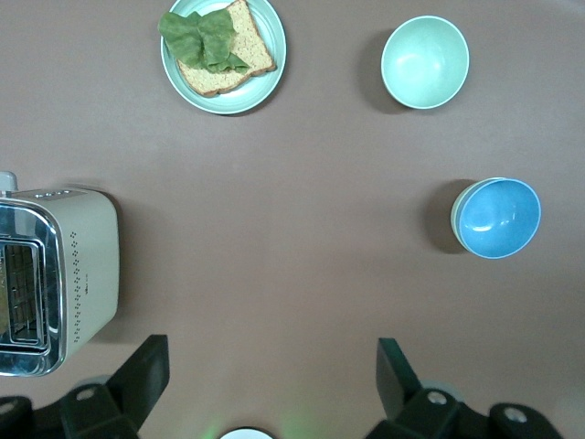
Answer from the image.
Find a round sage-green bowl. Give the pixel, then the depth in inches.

(455, 211), 23.2 inches

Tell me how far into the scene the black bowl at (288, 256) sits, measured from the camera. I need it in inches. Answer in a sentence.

This image doesn't seem to have a black bowl in it.

